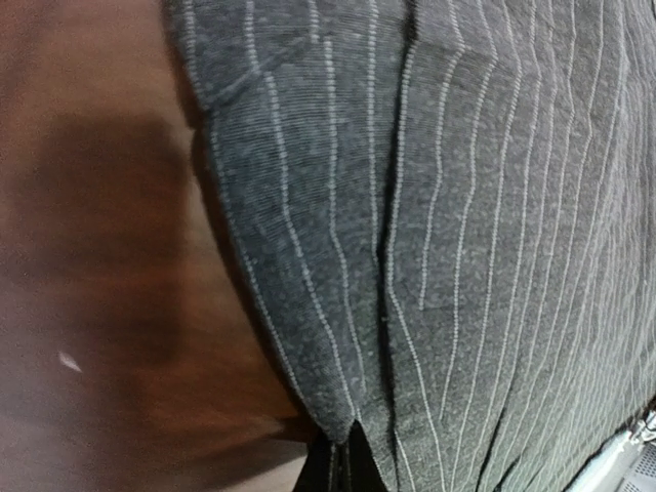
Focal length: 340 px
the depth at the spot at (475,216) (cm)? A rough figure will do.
Depth: 9 centimeters.
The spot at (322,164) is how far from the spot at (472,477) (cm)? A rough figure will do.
About 14 centimeters apart.
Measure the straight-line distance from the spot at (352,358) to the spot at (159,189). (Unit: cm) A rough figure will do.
Best guess: 6 centimeters.
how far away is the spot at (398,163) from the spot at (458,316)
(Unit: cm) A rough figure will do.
That's roughly 5 centimeters.
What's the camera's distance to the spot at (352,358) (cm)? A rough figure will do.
It's 8 centimeters away.
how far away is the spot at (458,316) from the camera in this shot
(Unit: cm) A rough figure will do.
9 centimeters from the camera.
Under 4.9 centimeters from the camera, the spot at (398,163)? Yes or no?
No
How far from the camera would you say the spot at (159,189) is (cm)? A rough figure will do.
It's 6 centimeters away.
